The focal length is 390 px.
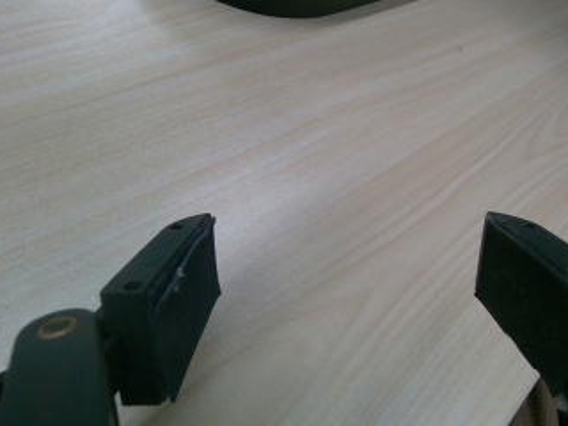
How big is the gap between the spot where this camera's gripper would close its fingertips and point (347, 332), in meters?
0.045

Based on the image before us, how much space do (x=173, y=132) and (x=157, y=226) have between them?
4.1cm

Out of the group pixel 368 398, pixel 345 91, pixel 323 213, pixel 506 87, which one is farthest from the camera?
pixel 506 87

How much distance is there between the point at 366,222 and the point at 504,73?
0.164 metres

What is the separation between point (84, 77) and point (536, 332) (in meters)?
0.171

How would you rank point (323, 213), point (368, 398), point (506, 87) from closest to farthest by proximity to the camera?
point (368, 398) < point (323, 213) < point (506, 87)

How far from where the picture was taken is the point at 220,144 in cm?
15.9

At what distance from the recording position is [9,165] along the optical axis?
0.133 m

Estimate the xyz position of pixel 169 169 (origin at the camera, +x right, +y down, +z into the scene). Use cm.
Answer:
(-4.3, -1.6, 14.8)

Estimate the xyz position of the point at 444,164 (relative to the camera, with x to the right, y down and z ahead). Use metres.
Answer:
(0.081, -0.025, 0.189)

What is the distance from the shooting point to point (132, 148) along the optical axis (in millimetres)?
148

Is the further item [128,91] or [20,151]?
[128,91]

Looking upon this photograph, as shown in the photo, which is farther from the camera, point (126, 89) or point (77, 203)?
point (126, 89)

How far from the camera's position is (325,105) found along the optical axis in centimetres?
18.4

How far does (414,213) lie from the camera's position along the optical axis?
0.170 m

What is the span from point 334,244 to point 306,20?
128 mm

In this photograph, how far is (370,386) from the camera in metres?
0.132

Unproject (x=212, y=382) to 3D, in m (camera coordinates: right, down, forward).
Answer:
(-0.022, 0.053, 0.121)

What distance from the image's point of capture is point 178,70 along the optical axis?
0.555 ft

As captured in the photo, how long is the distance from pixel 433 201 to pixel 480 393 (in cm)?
8.2

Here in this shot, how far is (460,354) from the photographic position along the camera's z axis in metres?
0.147

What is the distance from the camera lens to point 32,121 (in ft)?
0.466

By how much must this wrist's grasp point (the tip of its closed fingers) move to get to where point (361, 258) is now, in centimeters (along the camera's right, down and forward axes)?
(1.4, 1.1, 4.1)

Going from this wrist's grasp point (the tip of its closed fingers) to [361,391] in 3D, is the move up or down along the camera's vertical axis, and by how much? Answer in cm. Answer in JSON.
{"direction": "down", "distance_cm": 5.4}

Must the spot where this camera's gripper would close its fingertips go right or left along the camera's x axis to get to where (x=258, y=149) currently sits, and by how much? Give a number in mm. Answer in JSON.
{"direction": "left", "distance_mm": 28}

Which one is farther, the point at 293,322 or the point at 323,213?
the point at 323,213

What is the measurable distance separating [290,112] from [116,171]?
0.255ft
